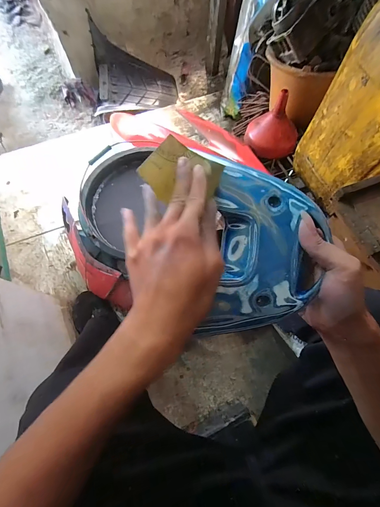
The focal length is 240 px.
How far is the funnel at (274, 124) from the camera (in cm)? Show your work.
Edge pixels: (282, 89), (282, 158)
Real size ≈ 18.5 cm
Size in the image = 158 − 89 = 69 px
Distance = focal length × real size / size in the image = 240 × 18.5 / 69 = 64.3 cm
